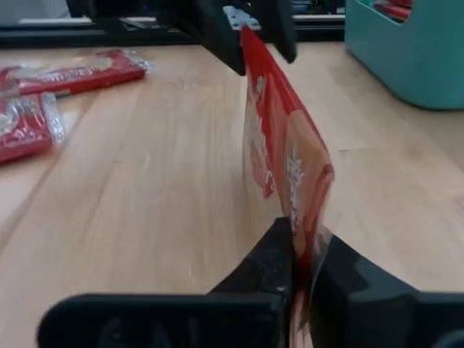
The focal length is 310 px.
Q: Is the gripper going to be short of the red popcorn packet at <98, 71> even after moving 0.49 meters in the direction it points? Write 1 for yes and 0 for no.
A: 0
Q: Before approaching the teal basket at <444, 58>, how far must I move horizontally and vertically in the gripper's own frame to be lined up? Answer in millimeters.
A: 159 to the right and 57 up
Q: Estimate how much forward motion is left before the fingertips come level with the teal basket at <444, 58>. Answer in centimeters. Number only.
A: 21.1
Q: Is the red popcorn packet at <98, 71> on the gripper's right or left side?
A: left
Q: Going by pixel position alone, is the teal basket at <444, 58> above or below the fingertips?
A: above
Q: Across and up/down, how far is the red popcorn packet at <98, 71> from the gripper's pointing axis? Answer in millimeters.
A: 203 to the left and 43 up
